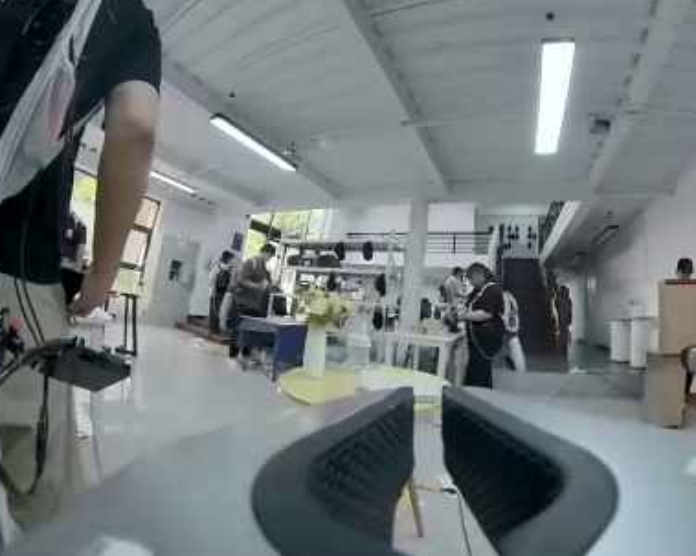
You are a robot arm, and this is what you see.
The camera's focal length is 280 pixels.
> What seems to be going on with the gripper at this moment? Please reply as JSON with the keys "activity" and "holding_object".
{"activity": "gripper pointed across a large room, with no clear manipulation under way", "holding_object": false}
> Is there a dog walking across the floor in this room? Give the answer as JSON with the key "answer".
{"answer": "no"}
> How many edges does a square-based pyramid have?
Eight edges
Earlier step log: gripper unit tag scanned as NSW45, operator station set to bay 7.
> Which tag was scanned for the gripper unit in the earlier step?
NSW45
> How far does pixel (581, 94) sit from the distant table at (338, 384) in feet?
9.2 feet
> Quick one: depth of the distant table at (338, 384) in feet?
2.9 feet
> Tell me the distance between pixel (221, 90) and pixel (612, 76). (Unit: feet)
12.2 feet
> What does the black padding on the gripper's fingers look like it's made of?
It looks like textured black rubber or a similar soft plastic.
